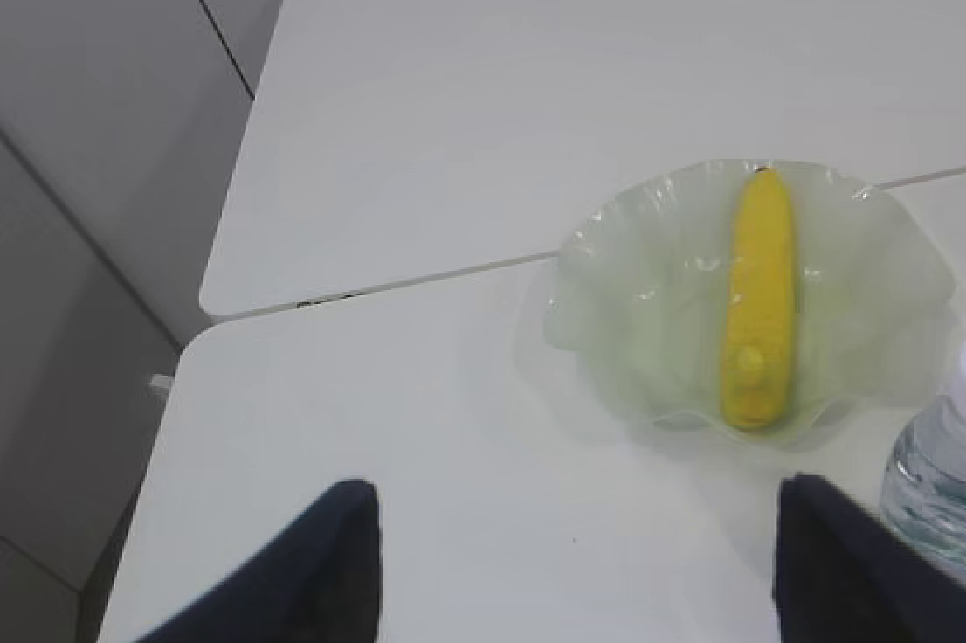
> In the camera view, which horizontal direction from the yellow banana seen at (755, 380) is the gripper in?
left
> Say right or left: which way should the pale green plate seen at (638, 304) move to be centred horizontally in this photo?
left
